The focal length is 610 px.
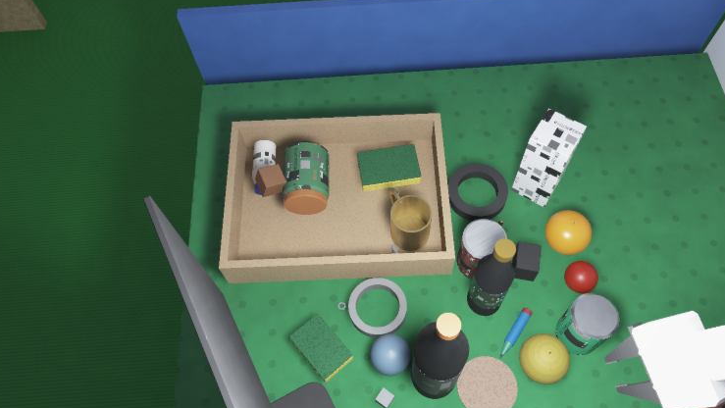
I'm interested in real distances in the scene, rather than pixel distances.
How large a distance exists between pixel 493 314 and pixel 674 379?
1.621 feet

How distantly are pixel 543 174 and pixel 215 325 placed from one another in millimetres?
632

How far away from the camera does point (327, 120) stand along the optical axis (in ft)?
3.861

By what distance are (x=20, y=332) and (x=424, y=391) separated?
1331mm

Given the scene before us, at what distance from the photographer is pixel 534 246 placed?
1.066 metres

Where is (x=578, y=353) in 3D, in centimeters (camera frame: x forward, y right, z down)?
(101.8, 35.9, 24.9)

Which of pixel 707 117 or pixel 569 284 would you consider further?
pixel 707 117

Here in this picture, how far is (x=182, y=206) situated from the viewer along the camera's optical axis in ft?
6.351

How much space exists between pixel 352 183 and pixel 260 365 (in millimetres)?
376

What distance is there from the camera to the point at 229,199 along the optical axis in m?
1.107

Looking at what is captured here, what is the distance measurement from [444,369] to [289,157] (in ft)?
1.632

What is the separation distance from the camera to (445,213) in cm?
107.7

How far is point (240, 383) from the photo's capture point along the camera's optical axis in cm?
69.6

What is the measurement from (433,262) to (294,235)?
0.268m

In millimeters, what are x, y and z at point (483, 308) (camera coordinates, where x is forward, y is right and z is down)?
(1033, 203, 176)

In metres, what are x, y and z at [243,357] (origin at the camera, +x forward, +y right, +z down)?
(0.852, -0.163, 0.210)

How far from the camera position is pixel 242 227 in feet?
3.809

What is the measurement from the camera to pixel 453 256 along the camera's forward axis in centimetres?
103.9

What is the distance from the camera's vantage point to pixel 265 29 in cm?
124.9
